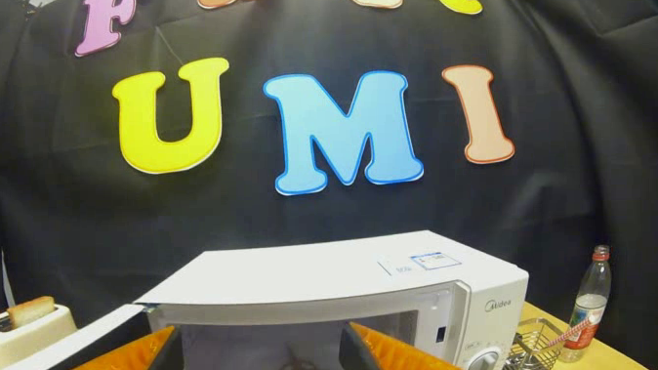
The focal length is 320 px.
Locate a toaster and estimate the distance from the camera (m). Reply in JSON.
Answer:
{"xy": [18, 334], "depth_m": 0.231}

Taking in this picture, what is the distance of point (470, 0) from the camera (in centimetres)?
78.6

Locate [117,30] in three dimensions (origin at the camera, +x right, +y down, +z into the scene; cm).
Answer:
(-58.2, -54.8, 68.5)

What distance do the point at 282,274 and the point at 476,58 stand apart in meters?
0.813

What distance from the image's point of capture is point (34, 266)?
0.554 m

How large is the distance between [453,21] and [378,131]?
1.609 feet

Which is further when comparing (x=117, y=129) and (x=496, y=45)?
(x=496, y=45)

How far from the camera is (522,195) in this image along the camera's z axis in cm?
69.4

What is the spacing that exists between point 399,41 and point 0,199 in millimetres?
1205

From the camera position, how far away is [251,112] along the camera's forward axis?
2.282ft

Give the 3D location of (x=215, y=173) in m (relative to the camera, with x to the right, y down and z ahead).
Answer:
(-0.249, -0.032, 0.675)

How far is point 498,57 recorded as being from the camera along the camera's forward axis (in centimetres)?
75.3

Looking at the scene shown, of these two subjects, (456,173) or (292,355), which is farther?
(456,173)

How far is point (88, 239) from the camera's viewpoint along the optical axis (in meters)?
0.604

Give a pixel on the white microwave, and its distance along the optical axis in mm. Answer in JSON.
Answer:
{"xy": [369, 280], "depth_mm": 292}

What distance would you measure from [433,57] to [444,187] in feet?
1.262

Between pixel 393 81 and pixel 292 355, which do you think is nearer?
pixel 292 355

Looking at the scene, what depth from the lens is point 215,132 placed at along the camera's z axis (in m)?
0.684

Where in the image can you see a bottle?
[592, 303]

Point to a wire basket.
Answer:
(534, 349)

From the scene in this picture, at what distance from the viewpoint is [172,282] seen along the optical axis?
0.312 meters
